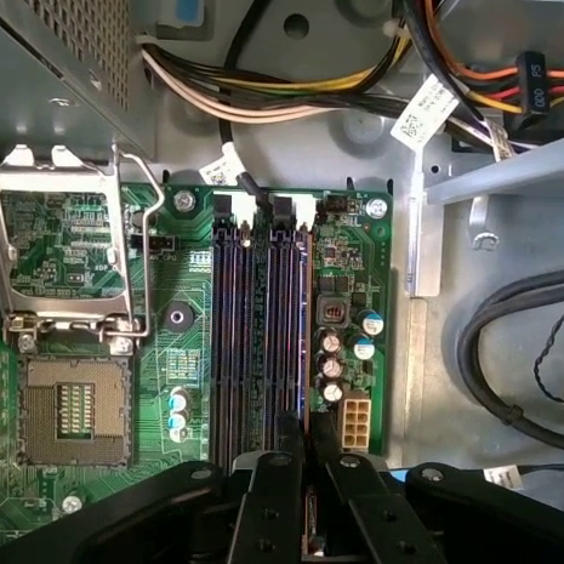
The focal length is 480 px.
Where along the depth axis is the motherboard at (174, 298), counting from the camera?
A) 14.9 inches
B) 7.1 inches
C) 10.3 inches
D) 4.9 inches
B)
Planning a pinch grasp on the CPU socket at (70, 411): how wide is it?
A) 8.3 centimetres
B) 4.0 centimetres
B)
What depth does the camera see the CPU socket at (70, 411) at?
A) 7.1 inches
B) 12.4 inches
A)
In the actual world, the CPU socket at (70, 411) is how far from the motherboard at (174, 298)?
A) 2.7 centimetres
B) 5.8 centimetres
B)
